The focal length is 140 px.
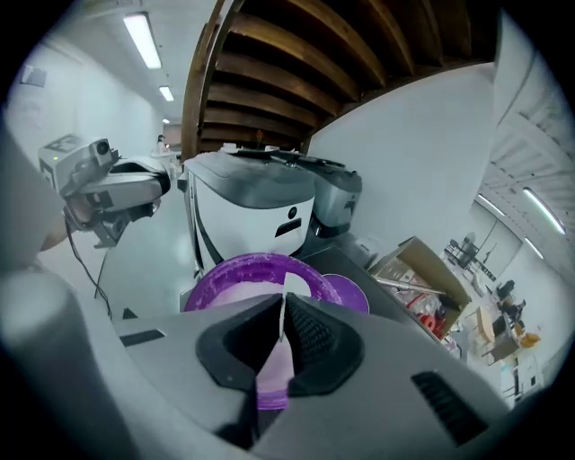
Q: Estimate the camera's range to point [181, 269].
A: about 1061 millimetres
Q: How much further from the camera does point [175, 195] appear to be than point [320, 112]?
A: about 1015 millimetres
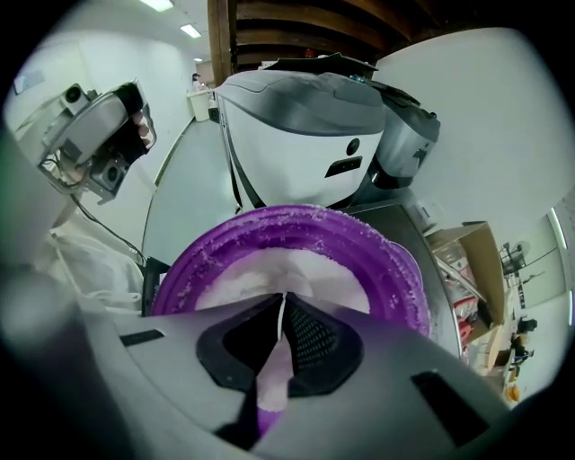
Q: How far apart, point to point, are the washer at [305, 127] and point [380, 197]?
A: about 832 millimetres
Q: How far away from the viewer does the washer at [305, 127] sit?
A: about 244 millimetres
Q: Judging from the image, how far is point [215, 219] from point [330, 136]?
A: about 1161 millimetres
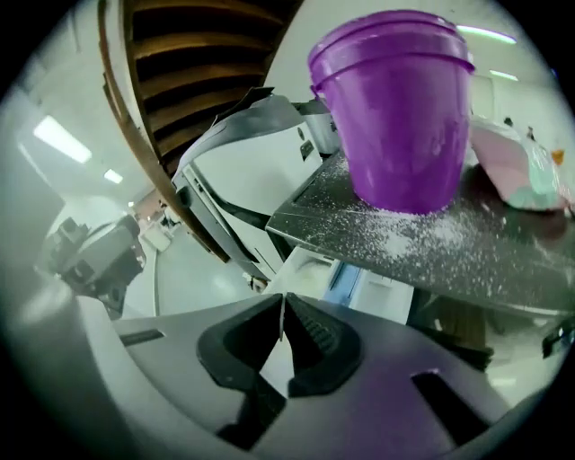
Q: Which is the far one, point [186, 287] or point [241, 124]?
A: point [186, 287]
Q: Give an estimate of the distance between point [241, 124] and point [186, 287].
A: about 1795 millimetres
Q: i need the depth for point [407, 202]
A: about 112 millimetres
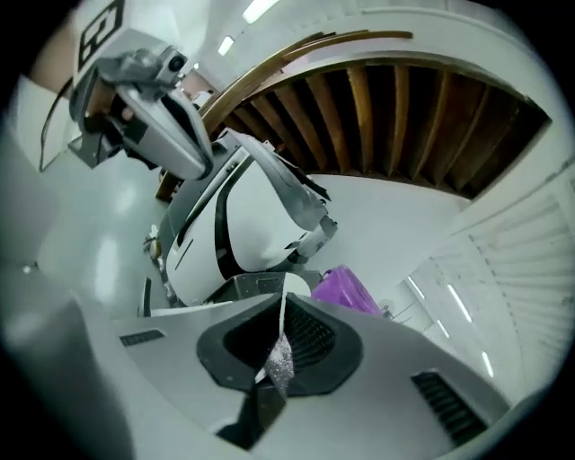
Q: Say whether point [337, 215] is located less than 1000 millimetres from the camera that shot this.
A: no
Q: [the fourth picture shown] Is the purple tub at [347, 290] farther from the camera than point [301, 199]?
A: no
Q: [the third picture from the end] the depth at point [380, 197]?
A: about 818 millimetres
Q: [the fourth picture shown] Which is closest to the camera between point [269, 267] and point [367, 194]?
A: point [269, 267]
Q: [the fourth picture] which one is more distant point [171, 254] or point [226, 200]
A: point [171, 254]
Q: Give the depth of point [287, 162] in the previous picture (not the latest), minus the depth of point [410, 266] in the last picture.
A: -797 millimetres
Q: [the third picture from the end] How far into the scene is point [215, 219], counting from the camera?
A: about 1145 millimetres
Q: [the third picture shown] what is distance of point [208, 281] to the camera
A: about 1287 millimetres
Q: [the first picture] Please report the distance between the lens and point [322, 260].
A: about 441 millimetres
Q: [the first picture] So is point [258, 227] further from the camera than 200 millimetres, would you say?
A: yes
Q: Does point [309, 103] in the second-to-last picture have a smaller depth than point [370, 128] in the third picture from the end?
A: no
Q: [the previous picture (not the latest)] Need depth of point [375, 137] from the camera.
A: about 93 millimetres
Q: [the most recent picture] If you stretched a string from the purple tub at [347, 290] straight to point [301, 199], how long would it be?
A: about 345 millimetres
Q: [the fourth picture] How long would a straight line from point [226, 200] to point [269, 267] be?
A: about 388 millimetres
